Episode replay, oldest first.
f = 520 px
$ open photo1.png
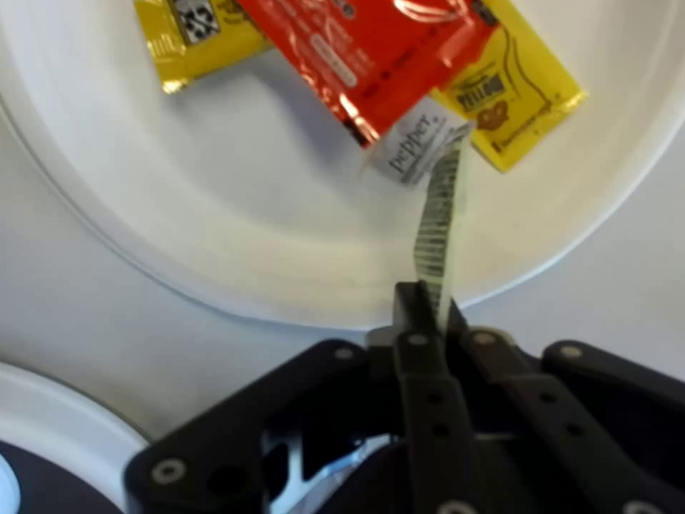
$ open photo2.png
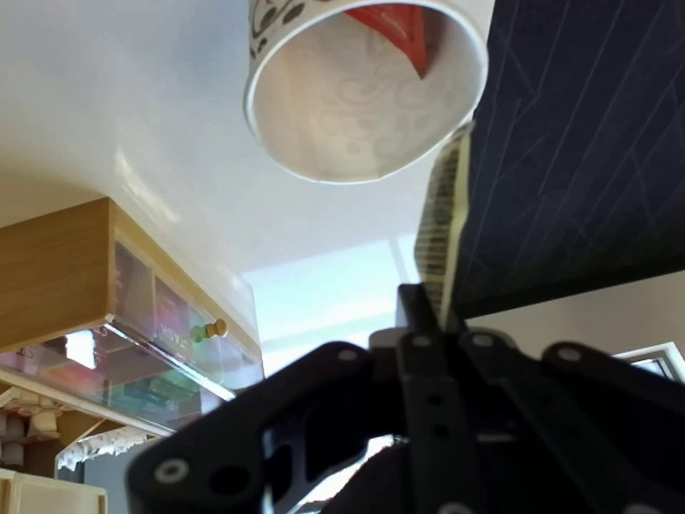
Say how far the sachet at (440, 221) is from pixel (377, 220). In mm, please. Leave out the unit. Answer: 314
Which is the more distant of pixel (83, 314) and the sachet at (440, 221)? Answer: pixel (83, 314)
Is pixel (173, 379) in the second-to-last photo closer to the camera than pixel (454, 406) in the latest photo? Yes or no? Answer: No
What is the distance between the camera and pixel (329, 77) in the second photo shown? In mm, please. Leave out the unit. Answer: 243
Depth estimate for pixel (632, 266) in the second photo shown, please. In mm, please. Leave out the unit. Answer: 2920
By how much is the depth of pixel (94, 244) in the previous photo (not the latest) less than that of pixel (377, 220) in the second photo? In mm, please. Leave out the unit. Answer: 271
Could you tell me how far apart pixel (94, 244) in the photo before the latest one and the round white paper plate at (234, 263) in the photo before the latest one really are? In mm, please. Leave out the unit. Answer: 53
